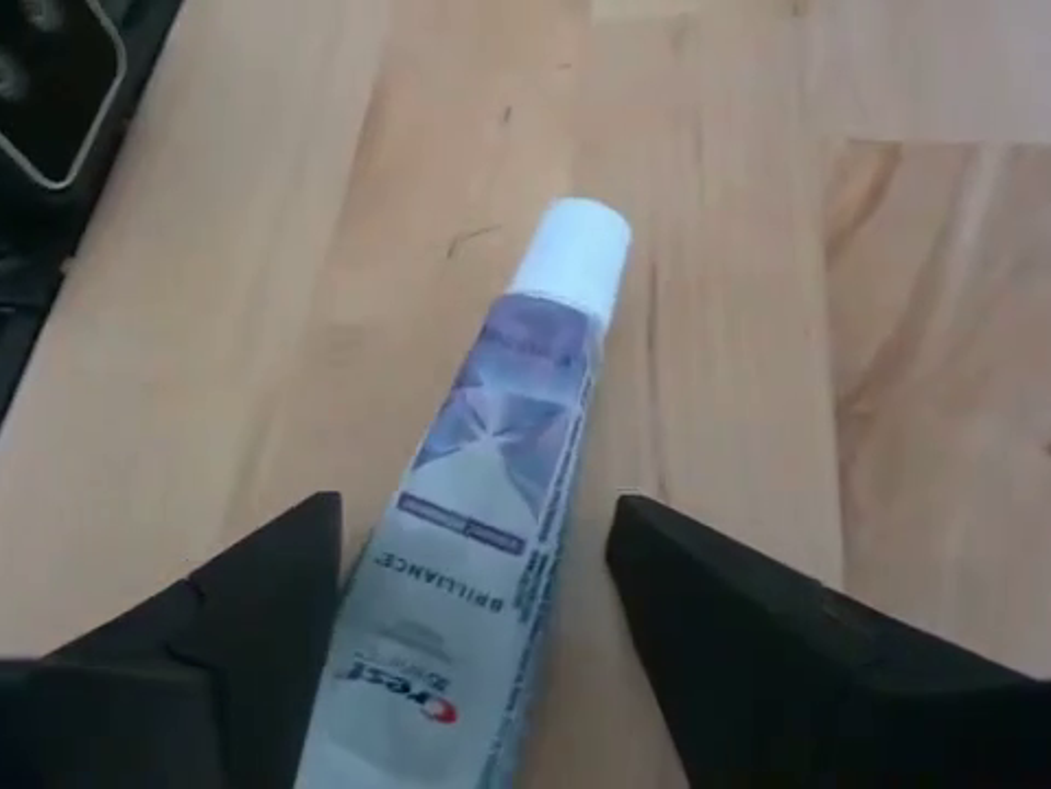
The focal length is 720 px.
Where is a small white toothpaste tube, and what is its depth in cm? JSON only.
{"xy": [487, 448], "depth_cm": 10.0}
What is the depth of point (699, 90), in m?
0.15
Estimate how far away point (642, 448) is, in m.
0.12
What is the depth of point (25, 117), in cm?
13.2
